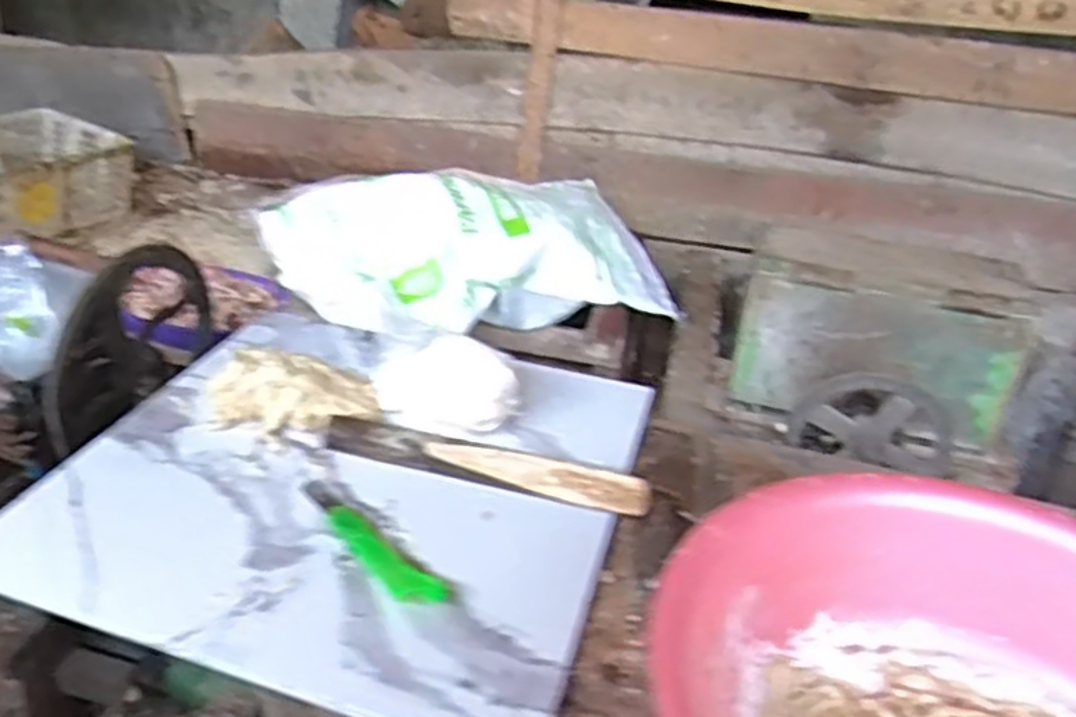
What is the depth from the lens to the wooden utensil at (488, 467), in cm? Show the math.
Edge pixels: (328, 430), (651, 500)
True span across the line of sight: about 30.5 cm
Span in pixels = sqrt((651 - 328)^2 + (500 - 430)^2) = 330 px
Focal length: about 870 px
Distance = focal length * true span / span in pixels = 870 * 30.5 / 330 = 80.4 cm
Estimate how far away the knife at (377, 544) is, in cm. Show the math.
Edge pixels: (304, 485), (448, 601)
True span across the line of sight: about 15.6 cm
Span in pixels = sqrt((448 - 304)^2 + (601 - 485)^2) = 185 px
Distance = focal length * true span / span in pixels = 870 * 15.6 / 185 = 73.4 cm
